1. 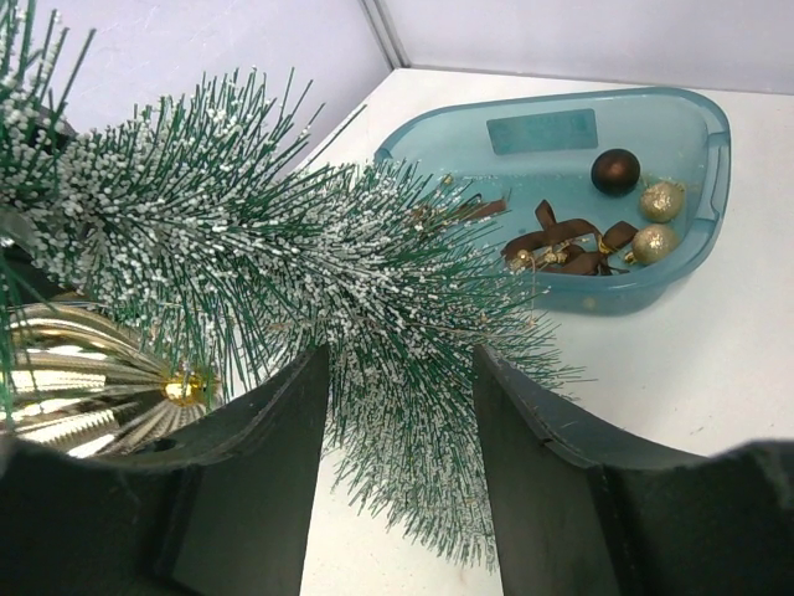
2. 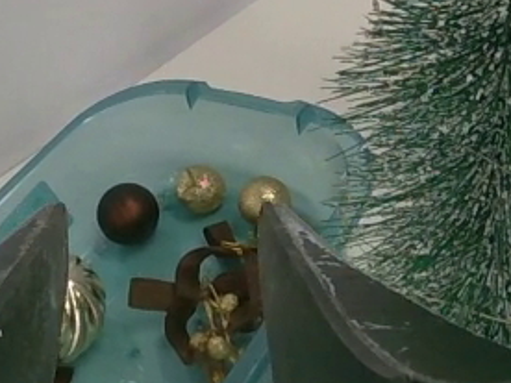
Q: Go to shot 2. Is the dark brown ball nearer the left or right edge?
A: left
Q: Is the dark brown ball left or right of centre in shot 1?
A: right
